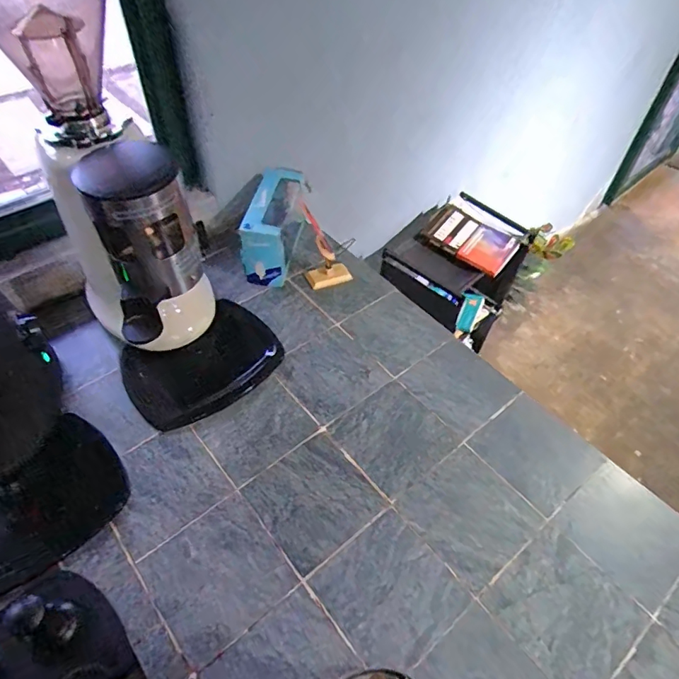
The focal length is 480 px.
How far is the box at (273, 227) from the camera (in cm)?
92.2
